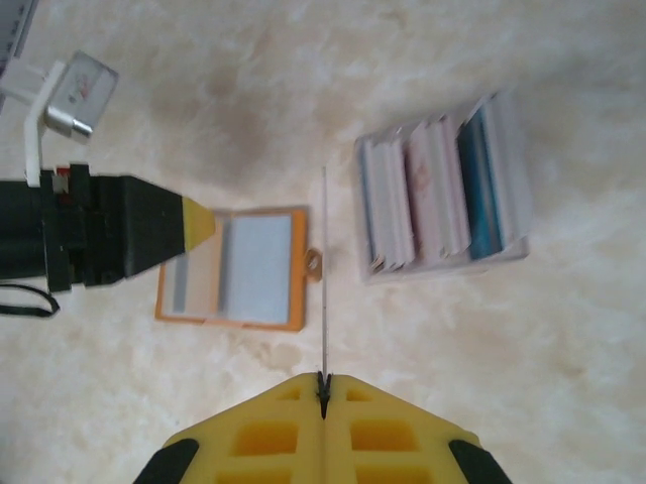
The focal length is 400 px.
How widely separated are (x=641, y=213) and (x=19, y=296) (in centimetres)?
62.6

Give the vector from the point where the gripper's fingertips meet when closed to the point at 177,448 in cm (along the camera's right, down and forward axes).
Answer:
(-2.3, -0.4, -3.2)

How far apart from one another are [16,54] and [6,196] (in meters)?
0.490

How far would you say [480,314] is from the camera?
288 millimetres

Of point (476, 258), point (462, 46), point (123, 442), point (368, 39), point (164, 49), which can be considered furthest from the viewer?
point (164, 49)

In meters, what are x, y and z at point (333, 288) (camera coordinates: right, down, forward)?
(0.009, 0.036, 0.332)

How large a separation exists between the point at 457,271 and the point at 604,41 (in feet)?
0.633

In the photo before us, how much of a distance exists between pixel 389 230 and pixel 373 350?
0.107 meters

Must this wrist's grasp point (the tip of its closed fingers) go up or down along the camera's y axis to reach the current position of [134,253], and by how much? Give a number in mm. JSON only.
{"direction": "up", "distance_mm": 31}

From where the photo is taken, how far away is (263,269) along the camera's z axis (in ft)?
1.134

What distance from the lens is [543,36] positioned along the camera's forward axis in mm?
294

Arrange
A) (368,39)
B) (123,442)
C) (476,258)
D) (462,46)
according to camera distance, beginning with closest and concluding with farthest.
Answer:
(476,258) < (462,46) < (368,39) < (123,442)

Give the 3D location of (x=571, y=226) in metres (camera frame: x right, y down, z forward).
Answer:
(0.173, -0.014, 0.273)

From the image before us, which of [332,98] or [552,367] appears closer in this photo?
[552,367]

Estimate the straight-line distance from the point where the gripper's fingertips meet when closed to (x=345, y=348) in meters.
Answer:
0.235

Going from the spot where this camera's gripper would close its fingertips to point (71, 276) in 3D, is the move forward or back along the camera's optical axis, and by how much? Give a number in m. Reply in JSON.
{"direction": "forward", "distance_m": 0.104}

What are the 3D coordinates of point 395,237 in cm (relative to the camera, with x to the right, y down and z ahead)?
(4.7, -0.6, 25.9)

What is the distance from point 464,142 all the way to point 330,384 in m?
0.215

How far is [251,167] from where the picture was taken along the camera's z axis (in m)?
0.376

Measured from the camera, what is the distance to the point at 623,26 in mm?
276

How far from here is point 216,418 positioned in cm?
7.0

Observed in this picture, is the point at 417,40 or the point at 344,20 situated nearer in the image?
the point at 417,40

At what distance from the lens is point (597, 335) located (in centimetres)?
26.1

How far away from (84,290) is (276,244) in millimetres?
250

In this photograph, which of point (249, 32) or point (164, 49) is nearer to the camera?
point (249, 32)

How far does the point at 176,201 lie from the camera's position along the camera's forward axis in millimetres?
239

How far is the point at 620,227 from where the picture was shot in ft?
0.863
